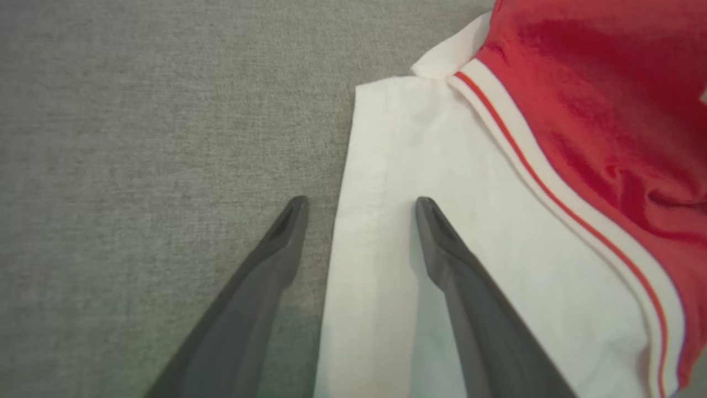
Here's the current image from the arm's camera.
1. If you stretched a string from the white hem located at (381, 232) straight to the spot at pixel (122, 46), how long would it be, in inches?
About 4.9 in.
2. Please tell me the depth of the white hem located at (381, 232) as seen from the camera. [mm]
About 95 mm.
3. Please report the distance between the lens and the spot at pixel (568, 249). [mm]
About 103 mm.
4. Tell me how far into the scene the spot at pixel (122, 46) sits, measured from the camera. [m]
About 0.103 m.
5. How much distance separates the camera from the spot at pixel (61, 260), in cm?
About 7.3 cm.
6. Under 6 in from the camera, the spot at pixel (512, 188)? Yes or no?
Yes.
